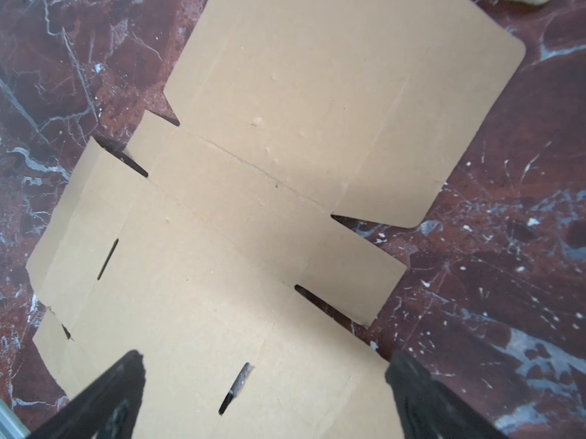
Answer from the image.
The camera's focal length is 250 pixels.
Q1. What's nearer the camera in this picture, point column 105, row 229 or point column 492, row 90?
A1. point column 492, row 90

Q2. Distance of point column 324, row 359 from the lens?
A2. around 0.159 m

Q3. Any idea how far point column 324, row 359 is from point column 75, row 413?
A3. around 0.131 m

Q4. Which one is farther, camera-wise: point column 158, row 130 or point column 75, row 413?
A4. point column 158, row 130

